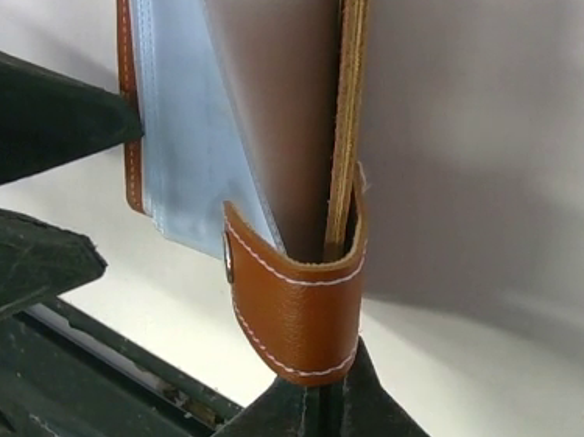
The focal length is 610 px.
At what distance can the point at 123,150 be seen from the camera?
23.6 centimetres

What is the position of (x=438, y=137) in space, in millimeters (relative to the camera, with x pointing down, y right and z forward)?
(-20, 37, 153)

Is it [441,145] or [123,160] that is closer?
[441,145]

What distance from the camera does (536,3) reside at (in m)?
0.129

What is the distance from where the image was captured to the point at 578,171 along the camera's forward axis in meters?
0.133

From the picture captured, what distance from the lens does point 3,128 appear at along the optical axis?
20.7 cm

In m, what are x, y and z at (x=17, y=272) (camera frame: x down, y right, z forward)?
(0.013, -0.065, 0.154)

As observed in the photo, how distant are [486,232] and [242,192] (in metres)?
0.072

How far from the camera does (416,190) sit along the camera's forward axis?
16.1 cm

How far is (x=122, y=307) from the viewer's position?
10.69 inches

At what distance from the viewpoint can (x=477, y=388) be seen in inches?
6.55

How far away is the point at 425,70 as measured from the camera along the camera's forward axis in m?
0.150

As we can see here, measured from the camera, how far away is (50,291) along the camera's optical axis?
159mm

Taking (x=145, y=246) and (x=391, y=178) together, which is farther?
(x=145, y=246)

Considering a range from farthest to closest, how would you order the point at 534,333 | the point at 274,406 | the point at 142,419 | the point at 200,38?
1. the point at 142,419
2. the point at 200,38
3. the point at 534,333
4. the point at 274,406

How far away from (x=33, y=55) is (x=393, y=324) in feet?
0.582

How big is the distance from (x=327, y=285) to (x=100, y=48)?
0.166 m

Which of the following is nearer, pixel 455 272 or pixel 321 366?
pixel 321 366

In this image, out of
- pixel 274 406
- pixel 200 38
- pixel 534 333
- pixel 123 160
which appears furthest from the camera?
pixel 123 160

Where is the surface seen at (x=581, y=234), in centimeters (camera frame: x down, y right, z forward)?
(0.3, 6.7, 13.6)

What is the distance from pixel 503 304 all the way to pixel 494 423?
0.039 meters

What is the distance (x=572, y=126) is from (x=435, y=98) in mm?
34

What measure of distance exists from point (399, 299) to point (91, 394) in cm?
20.9
